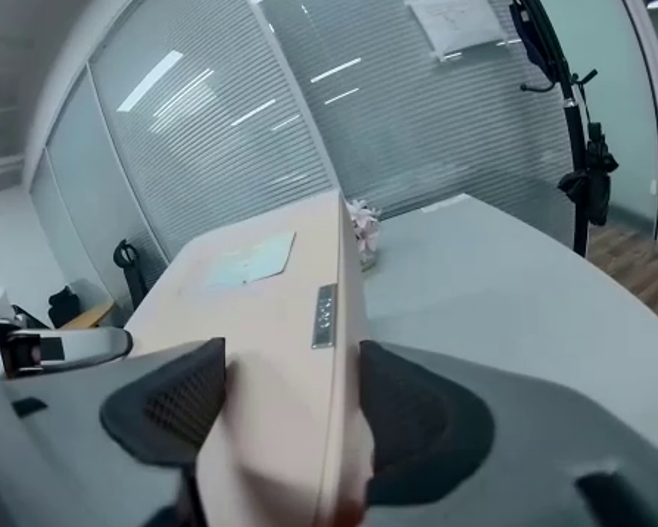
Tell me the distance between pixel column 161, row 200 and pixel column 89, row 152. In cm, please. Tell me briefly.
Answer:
Best guess: 80.0 centimetres.
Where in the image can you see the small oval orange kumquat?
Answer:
I don't see a small oval orange kumquat.
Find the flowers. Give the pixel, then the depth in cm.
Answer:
column 362, row 225, 46.0 centimetres
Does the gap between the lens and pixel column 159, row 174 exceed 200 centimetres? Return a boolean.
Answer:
False
